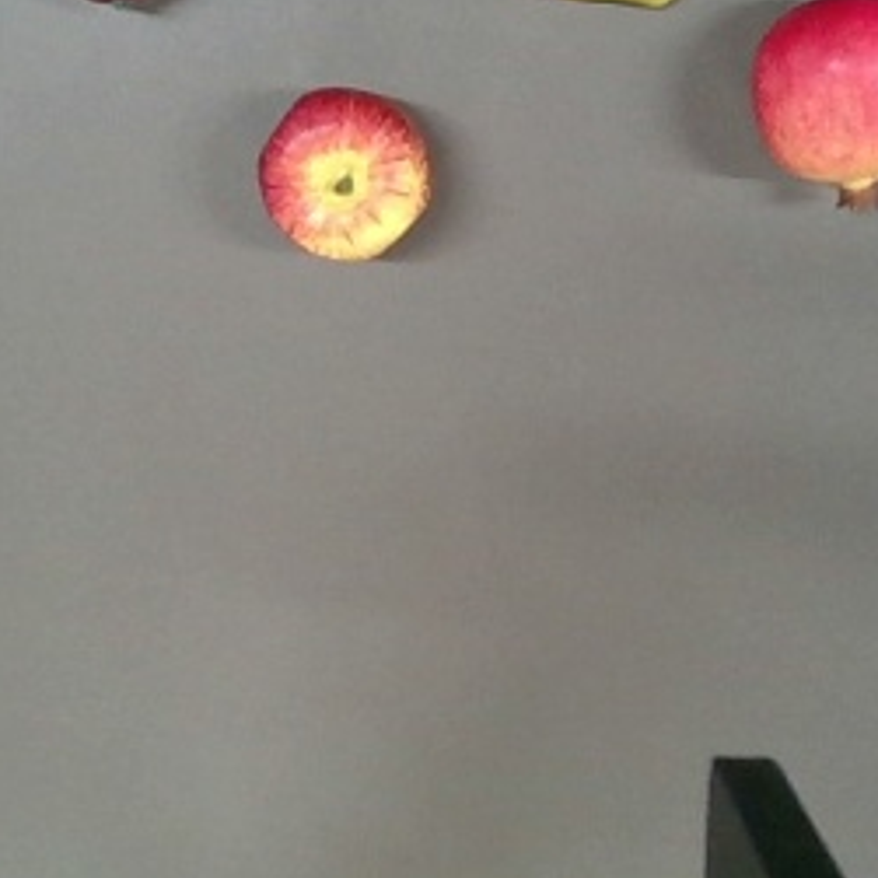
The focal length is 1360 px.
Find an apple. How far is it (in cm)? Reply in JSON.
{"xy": [344, 173], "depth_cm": 54.9}
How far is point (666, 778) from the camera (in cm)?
66.4
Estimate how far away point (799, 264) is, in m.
0.607
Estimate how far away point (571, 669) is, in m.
0.655
